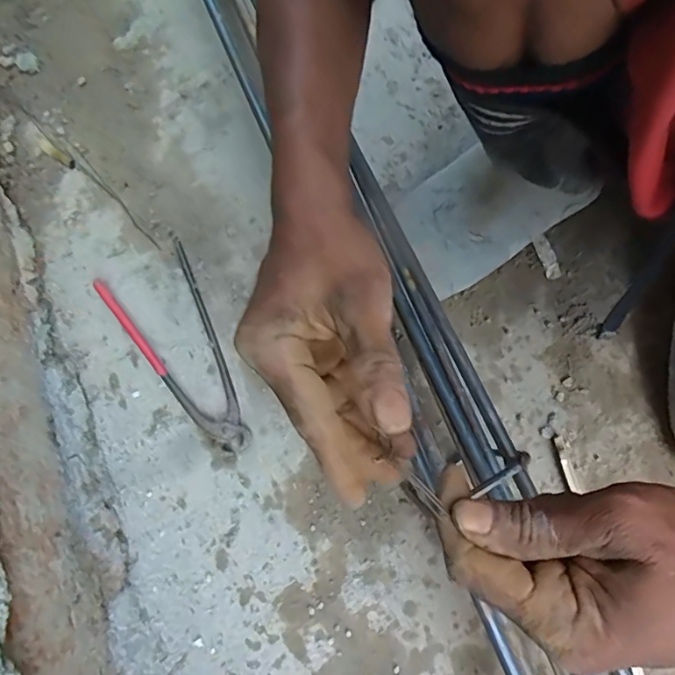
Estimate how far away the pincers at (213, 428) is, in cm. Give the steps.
Edges: (96, 279), (239, 450)
Actual size ~ 21.0 cm
Size in pixels = sqrt((239 - 96)**2 + (450 - 279)**2) = 223 px
Focal length ~ 500 px
Depth = focal length * actual size / size in pixels = 500 * 21.0 / 223 = 47.1 cm
